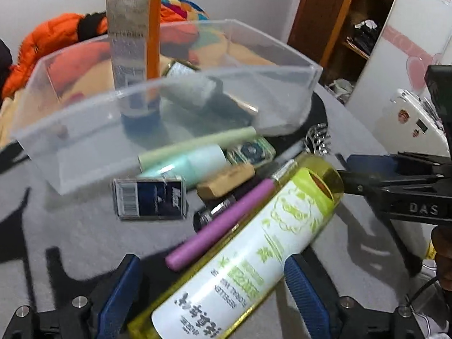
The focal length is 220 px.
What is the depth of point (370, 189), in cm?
12.8
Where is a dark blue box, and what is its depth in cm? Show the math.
Location: (150, 197)
Opposite edges: (113, 199), (186, 198)
Size in the image = sqrt((186 - 113)^2 + (199 - 198)^2) = 73 px
Physical size: about 5.0 cm
Depth = focal length * physical size / size in the image = 220 * 5.0 / 73 = 15.1 cm
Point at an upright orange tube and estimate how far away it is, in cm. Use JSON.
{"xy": [134, 39], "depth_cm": 12.2}
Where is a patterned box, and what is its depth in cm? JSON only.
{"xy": [251, 152], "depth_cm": 17.9}
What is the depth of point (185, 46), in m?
0.24
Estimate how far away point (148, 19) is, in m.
0.11
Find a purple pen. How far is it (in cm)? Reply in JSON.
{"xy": [220, 226], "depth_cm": 14.3}
